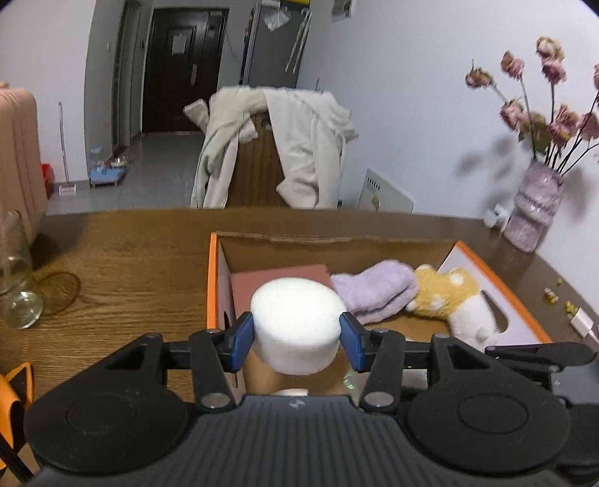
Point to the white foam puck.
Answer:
(297, 329)

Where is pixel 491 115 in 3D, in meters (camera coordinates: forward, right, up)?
(0.698, 0.653, 0.455)

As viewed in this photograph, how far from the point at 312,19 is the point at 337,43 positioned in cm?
77.3

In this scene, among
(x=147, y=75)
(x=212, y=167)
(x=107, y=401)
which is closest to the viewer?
(x=107, y=401)

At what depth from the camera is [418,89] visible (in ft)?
3.34

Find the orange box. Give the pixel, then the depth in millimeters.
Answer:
[211,284], 202 millimeters

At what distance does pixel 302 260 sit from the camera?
305 millimetres

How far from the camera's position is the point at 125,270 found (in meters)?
0.29

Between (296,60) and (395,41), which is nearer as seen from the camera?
(395,41)

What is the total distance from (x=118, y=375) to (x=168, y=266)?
0.28m

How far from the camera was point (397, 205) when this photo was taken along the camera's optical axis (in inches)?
48.64

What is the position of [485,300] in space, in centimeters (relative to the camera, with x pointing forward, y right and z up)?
(28.4, 22.8, -6.2)

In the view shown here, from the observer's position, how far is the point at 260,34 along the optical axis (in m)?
2.07

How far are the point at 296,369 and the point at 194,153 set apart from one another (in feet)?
11.15

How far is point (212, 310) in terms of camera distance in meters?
0.18

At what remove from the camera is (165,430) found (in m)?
0.04

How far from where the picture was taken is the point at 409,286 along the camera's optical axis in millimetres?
284

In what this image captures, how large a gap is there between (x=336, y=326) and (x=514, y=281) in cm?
50.3

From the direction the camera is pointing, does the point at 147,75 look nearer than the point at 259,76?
No
